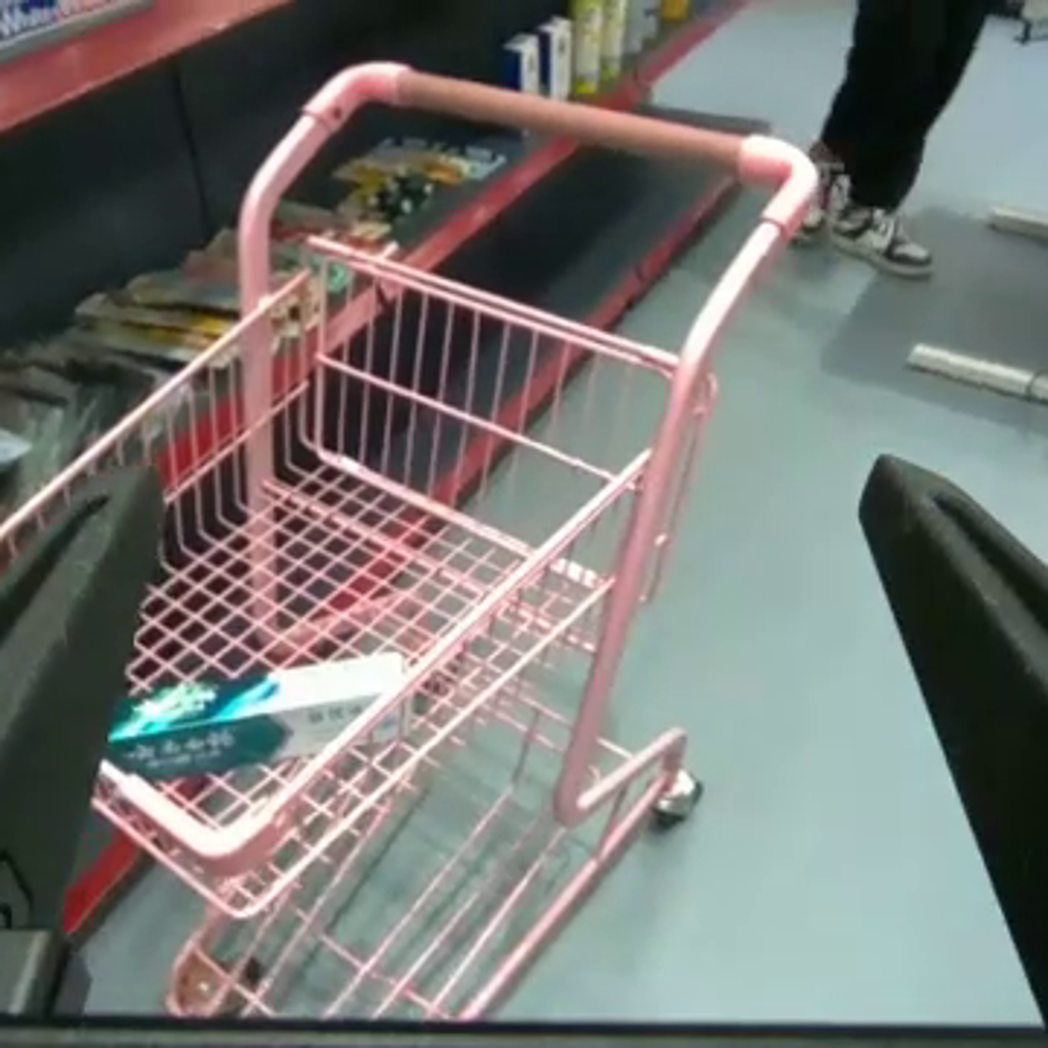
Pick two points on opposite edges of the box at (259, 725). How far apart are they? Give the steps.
Actual size ≈ 5.8 cm
Endpoints: (252, 679), (265, 760)
Size in pixels = sqrt((265 - 252)^2 + (760 - 679)^2) = 82 px
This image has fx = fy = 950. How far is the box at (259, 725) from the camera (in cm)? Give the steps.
Depth = focal length * actual size / size in pixels = 950 * 5.8 / 82 = 67.2 cm
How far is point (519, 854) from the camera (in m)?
1.228
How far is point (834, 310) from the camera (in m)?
1.906
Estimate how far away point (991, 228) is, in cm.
207.7
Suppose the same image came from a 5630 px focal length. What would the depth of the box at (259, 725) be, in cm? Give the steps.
Depth = focal length * actual size / size in pixels = 5630 * 5.8 / 82 = 398.2 cm
